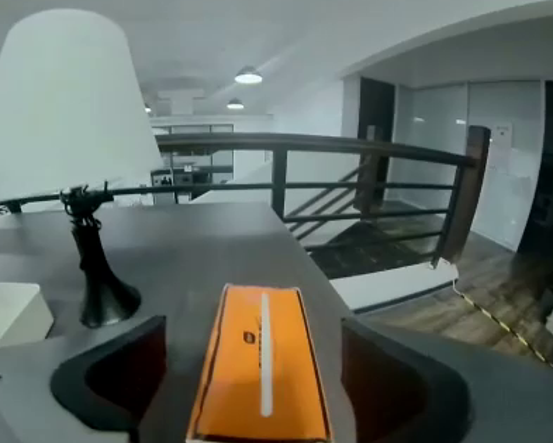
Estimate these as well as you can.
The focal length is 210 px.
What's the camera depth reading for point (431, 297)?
About 149.8 centimeters.

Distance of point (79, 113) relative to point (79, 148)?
About 3.0 centimeters.

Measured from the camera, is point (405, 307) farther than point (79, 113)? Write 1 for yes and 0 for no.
1

